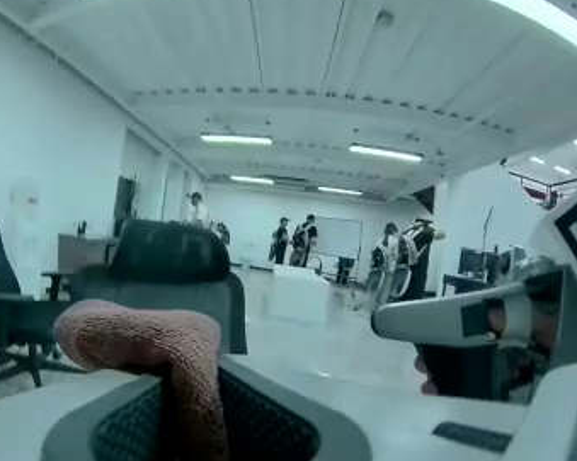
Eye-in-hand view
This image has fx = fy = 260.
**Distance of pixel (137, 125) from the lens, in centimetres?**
365.5

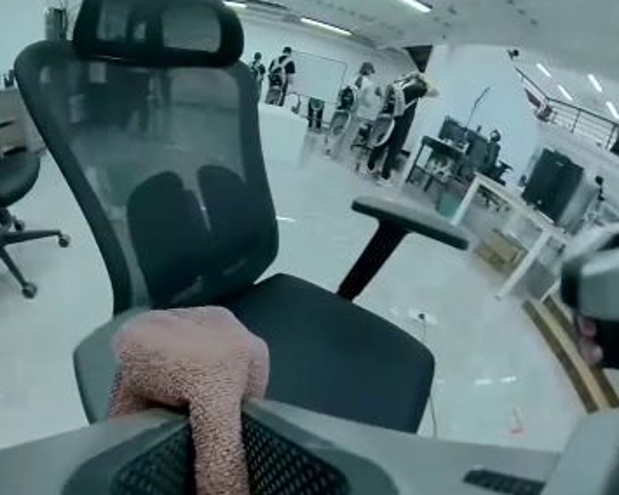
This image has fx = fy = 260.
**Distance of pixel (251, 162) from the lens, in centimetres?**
60.6

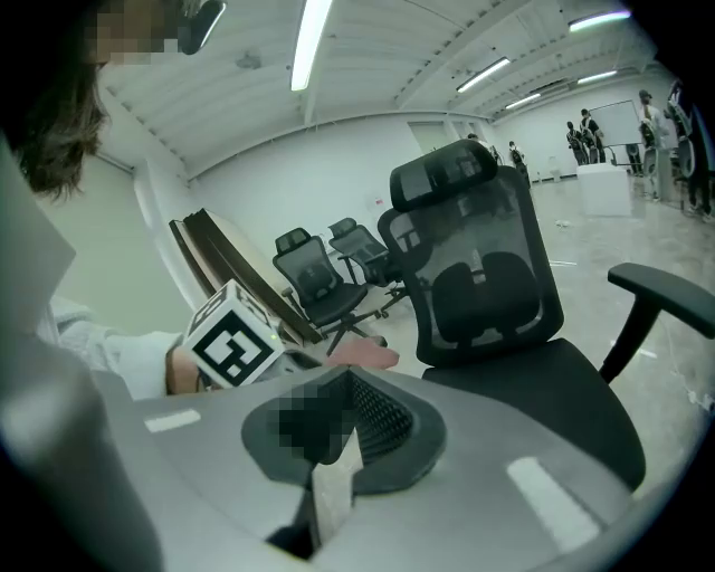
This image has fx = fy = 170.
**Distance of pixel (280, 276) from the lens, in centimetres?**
222.9

